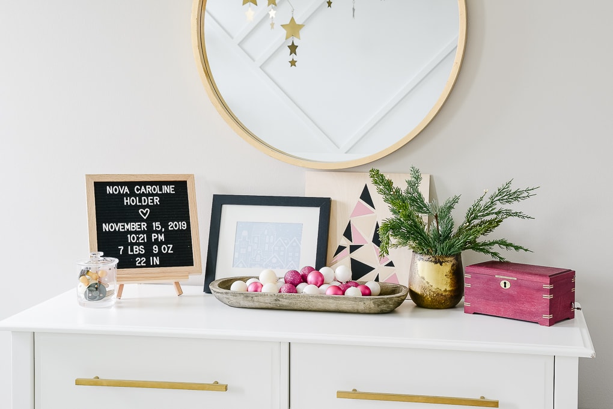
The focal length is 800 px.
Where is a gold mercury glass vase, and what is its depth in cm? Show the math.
Pixel: (436, 280)
Opposite edges: (408, 278), (463, 283)
Size in pixels = √((463 − 408)² + (283 − 278)²) = 55 px
Actual size ≈ 12.1 cm
Depth = focal length × actual size ÷ size in pixels = 800 × 12.1 ÷ 55 = 176.0 cm
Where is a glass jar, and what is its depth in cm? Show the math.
Pixel: (97, 281)
Opposite edges: (95, 307), (99, 251)
Size in pixels = √((99 − 95)² + (307 − 251)²) = 56 px
Actual size ≈ 12.4 cm
Depth = focal length × actual size ÷ size in pixels = 800 × 12.4 ÷ 56 = 177.1 cm
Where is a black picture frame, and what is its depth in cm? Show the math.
Pixel: (269, 206)
Opposite edges: (209, 235), (329, 214)
Size in pixels = √((329 − 209)² + (235 − 214)²) = 122 px
Actual size ≈ 29.9 cm
Depth = focal length × actual size ÷ size in pixels = 800 × 29.9 ÷ 122 = 196.1 cm
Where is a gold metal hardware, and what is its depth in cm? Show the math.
Pixel: (151, 384)
Opposite edges: (74, 380), (226, 387)
Size in pixels = √((226 − 74)² + (387 − 380)²) = 152 px
Actual size ≈ 31.2 cm
Depth = focal length × actual size ÷ size in pixels = 800 × 31.2 ÷ 152 = 164.2 cm
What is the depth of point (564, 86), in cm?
187.4
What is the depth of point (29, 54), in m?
2.051
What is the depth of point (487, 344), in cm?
154.7
